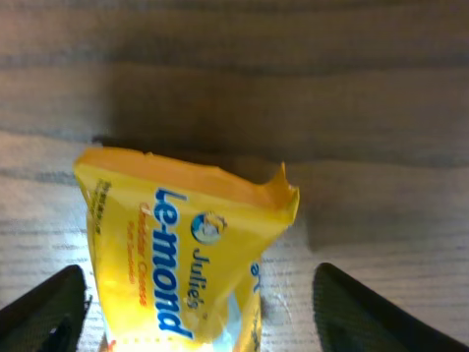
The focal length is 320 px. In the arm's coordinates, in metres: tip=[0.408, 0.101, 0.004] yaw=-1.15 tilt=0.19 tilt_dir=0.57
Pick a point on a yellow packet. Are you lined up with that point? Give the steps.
Yellow packet: at (185, 222)
Where the gripper would land: (193, 290)
Error right in the picture ≈ -0.002 m
Error up in the picture ≈ 0.025 m
Picture right, in the arm's axes = (cos(yaw), sin(yaw)) = (cos(-1.15), sin(-1.15)) = (0.408, -0.913)
Picture up, in the arm's axes = (-sin(yaw), cos(yaw)) = (0.913, 0.408)
Move = error right · picture right + error up · picture up = -0.002 · (0.408, -0.913) + 0.025 · (0.913, 0.408) = (0.022, 0.012) m
Target = tip + move = (0.408, 0.101) + (0.022, 0.012) = (0.430, 0.113) m
Distance to move = √(0.022² + 0.012²) = 0.025 m
Lined up (within 0.02 m)? 0.025 ≥ 0.02, so no
